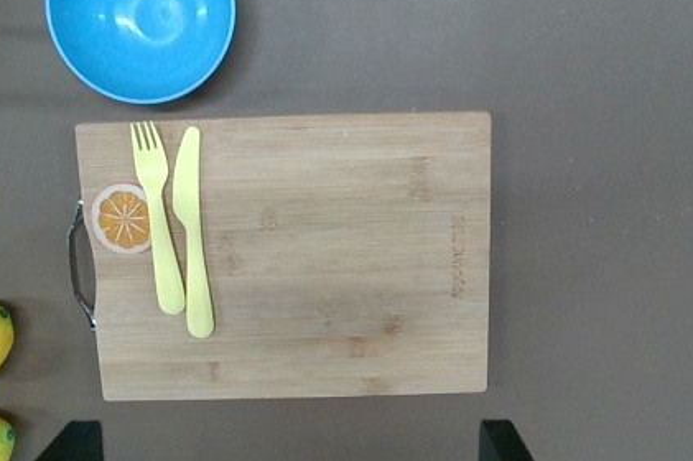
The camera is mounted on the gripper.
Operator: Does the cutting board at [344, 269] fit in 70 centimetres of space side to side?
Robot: Yes.
